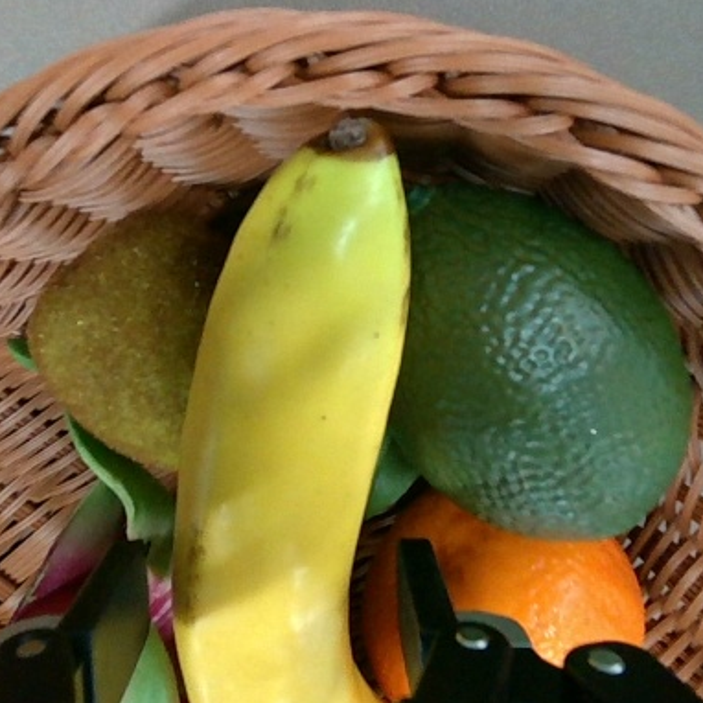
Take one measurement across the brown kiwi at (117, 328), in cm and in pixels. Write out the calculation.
True span ~ 5.1 cm
Endpoints: (93, 434), (145, 212)
Apparent span = sqrt((145 - 93)**2 + (434 - 212)**2) = 228 px
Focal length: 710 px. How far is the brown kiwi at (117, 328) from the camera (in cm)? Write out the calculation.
Depth = focal length * true span / apparent span = 710 * 5.1 / 228 = 15.9 cm
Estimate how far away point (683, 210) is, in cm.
11.9
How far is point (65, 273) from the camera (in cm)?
15.8
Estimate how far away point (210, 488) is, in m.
0.130
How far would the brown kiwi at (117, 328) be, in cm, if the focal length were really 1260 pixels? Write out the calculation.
Depth = focal length * true span / apparent span = 1260 * 5.1 / 228 = 28.2 cm
